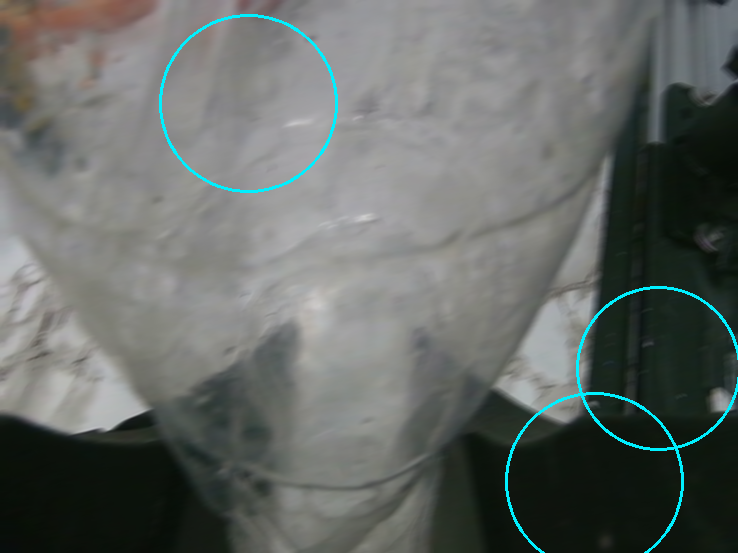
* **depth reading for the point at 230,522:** 0.080 m.
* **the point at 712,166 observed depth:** 0.364 m.
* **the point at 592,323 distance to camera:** 0.299 m.
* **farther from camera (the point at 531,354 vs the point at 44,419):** The point at 531,354.
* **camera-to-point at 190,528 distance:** 0.068 m.
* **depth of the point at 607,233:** 0.342 m.
